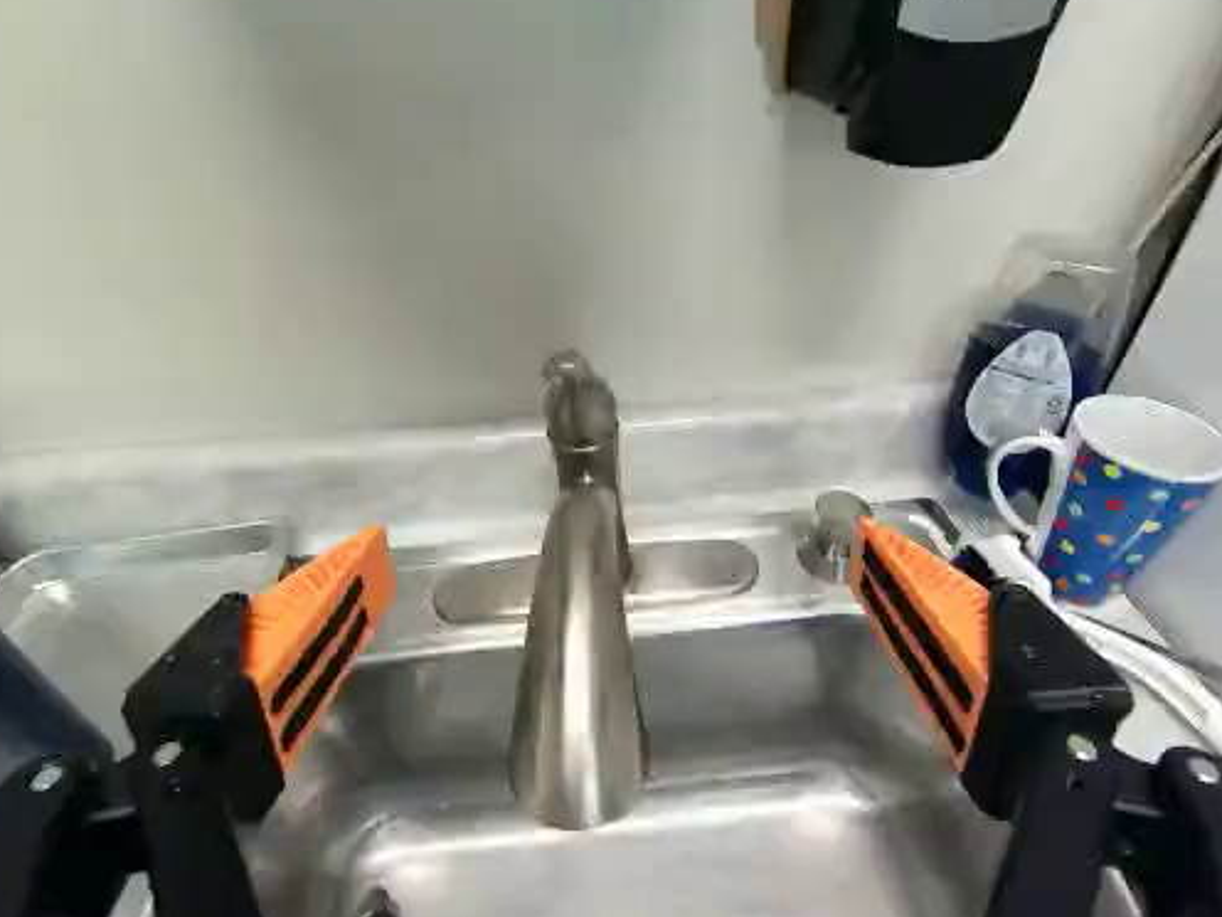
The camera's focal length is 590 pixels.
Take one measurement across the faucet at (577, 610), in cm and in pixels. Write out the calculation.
True size ≈ 23.7 cm
Edge pixels: (577, 353), (577, 827)
Apparent size = 827 − 353 = 474 px
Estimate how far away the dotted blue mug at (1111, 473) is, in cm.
38.8
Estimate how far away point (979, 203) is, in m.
0.438
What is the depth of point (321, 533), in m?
0.526
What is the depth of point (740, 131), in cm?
39.3
